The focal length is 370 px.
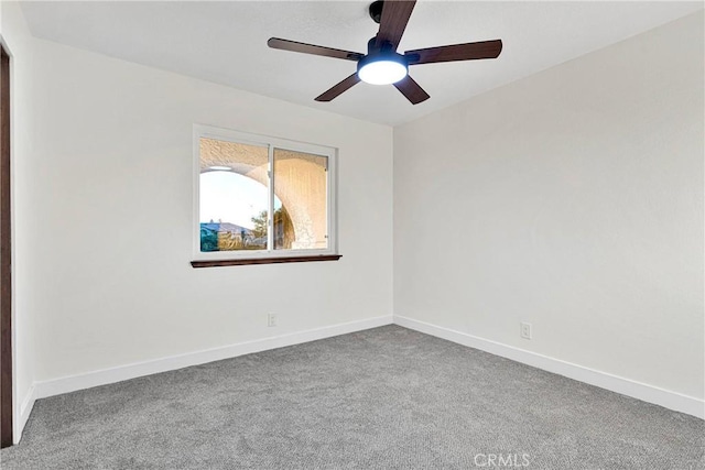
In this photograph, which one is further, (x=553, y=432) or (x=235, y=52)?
(x=235, y=52)

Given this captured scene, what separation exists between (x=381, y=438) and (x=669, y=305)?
195 centimetres

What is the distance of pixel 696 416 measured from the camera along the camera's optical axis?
218cm

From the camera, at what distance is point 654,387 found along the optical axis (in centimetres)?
237

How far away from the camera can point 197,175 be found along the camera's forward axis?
3158 mm

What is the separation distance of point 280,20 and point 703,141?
2599mm

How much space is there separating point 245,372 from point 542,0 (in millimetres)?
3127

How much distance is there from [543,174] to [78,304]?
3.57 metres

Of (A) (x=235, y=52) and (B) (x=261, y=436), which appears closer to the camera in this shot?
(B) (x=261, y=436)

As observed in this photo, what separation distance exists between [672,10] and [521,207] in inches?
59.3

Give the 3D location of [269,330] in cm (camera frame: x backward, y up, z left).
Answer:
(-350, -90, 78)

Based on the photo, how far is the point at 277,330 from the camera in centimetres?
355

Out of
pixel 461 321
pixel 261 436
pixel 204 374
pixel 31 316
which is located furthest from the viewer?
pixel 461 321

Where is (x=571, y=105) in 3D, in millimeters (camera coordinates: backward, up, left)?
(-2785, 968, -1629)

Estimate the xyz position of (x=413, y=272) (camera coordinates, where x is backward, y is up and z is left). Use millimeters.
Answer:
(-4176, -418, -683)

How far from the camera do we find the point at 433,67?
2.88m

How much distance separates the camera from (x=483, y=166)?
343cm

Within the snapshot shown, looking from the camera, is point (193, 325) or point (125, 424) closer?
point (125, 424)

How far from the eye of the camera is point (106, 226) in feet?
8.87

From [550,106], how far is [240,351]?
10.7 feet

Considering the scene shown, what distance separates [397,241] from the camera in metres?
4.39

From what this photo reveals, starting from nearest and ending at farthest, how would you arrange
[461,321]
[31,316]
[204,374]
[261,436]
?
[261,436] < [31,316] < [204,374] < [461,321]

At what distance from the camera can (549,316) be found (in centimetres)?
294
